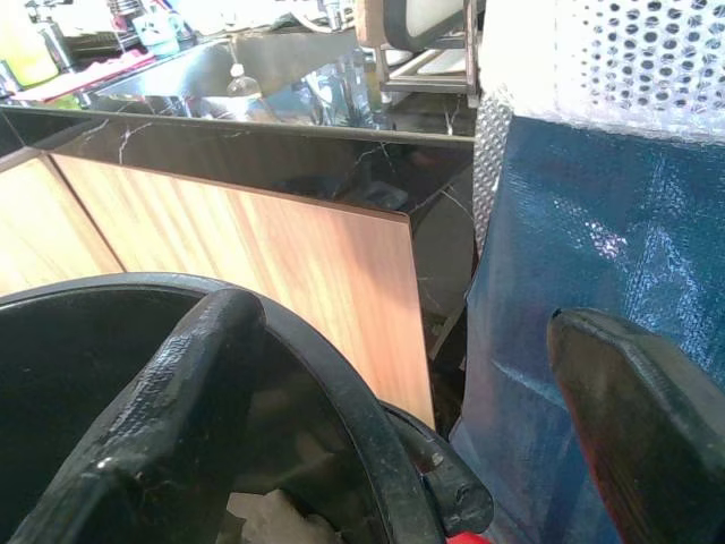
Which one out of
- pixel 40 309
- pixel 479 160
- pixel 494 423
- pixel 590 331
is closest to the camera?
pixel 590 331

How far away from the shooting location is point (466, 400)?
1.724ft

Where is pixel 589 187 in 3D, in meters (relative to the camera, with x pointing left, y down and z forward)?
(-0.125, -0.048, 0.255)

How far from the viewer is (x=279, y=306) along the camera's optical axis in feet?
0.489

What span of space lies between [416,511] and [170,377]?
5.6cm

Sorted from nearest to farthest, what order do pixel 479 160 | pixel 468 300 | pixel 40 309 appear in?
pixel 40 309 → pixel 479 160 → pixel 468 300

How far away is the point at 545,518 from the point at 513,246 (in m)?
0.250

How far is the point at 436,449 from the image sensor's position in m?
0.111

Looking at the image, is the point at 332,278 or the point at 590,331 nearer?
the point at 590,331

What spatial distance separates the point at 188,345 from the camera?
0.071m

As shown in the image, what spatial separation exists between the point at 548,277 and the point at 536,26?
153mm

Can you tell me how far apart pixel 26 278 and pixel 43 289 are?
1.056 m

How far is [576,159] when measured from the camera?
0.824 feet

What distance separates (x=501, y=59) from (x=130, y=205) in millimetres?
847

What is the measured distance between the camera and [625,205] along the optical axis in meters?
0.245

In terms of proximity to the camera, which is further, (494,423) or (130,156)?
(130,156)

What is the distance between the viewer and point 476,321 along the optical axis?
1.458ft

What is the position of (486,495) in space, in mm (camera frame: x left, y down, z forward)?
(-26, 48, 98)

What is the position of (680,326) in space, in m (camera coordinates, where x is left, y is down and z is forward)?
(-0.174, 0.030, 0.251)

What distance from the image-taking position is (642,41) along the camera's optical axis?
0.189 meters

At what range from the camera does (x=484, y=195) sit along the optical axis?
0.378 metres

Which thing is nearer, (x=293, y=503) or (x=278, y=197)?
(x=293, y=503)

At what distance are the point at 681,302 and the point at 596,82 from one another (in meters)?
0.127
